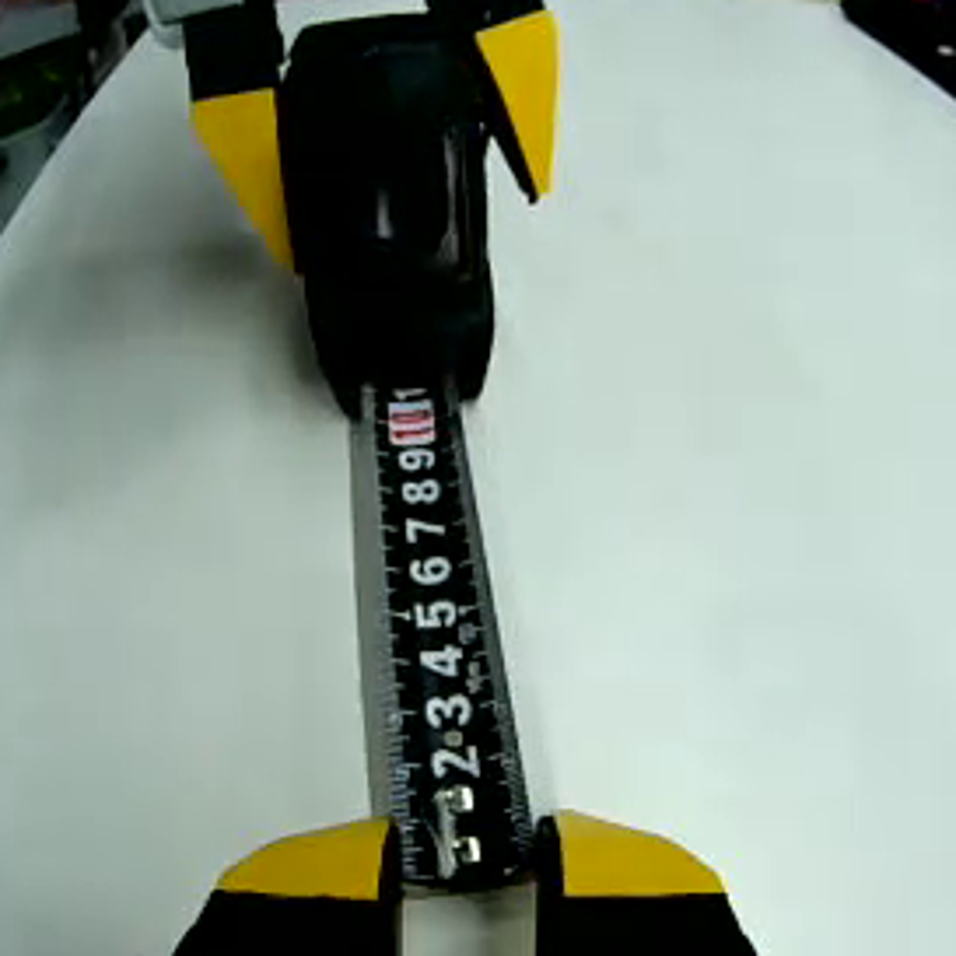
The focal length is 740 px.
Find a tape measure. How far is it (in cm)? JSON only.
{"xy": [456, 803], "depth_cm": 11.7}
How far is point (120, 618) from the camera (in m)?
0.15
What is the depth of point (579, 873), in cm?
8.5
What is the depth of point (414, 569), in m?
0.15
